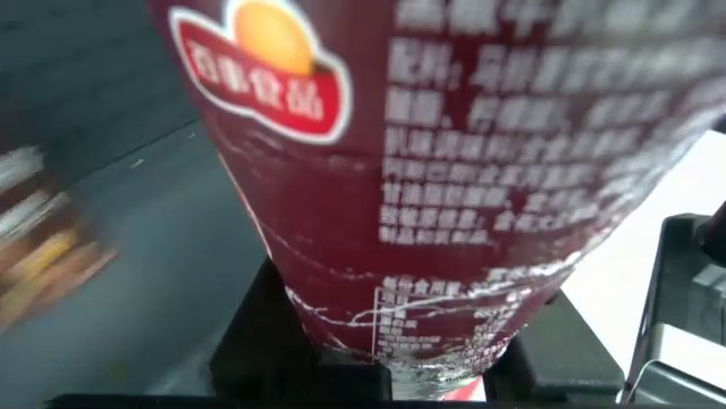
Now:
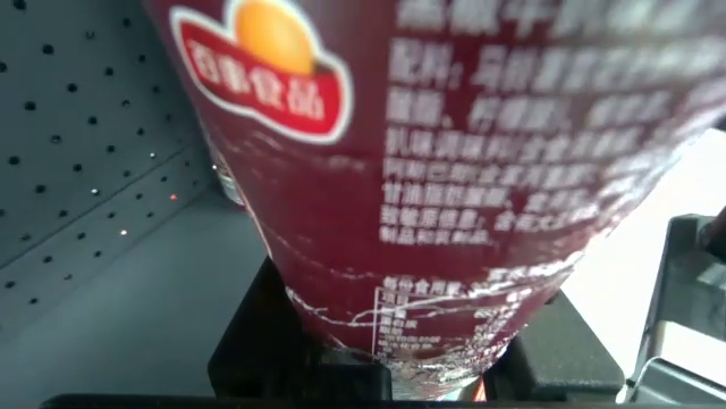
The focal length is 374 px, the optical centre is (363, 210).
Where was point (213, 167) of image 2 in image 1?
hidden
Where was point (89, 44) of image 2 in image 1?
out of view
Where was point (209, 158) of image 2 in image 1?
hidden
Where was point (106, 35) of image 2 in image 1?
out of view
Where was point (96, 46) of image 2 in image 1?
out of view
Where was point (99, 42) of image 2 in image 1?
out of view
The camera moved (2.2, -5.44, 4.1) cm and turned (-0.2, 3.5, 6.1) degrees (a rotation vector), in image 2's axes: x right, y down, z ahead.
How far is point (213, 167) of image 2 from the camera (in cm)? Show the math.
In image 1: hidden, so can't triangulate
Estimated depth ~ 37.1 cm
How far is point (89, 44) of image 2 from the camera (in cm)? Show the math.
In image 1: out of view, so can't triangulate
Estimated depth ~ 23.1 cm
